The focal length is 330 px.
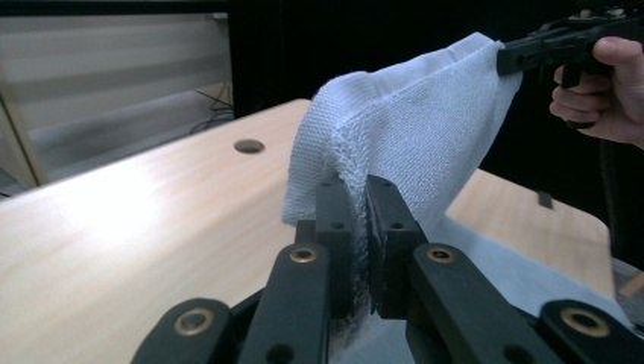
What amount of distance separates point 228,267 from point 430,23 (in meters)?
1.069

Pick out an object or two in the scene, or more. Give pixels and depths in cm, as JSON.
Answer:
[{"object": "towel", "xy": [410, 129], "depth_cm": 17.1}]

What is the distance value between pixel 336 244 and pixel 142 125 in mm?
2037

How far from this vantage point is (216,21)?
1.741 metres

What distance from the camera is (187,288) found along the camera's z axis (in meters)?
0.311

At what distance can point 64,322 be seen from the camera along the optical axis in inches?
10.57

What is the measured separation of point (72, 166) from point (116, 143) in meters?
0.247

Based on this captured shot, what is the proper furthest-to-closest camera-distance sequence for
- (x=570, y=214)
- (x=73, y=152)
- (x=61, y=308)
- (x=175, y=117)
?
(x=175, y=117) → (x=73, y=152) → (x=570, y=214) → (x=61, y=308)

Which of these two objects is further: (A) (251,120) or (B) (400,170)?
(A) (251,120)

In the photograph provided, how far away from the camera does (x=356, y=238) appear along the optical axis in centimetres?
9.7

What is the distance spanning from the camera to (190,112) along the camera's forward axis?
6.708 feet

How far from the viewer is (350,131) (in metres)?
0.125

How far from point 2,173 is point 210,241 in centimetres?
150.8

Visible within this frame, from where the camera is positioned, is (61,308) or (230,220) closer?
(61,308)

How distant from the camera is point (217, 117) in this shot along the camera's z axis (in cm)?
205.9

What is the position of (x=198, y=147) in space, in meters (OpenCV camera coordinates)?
(-0.193, -0.054, 0.513)

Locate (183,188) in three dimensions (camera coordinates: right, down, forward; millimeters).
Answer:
(-181, 8, 429)

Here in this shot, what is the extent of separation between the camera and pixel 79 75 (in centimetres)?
128.8
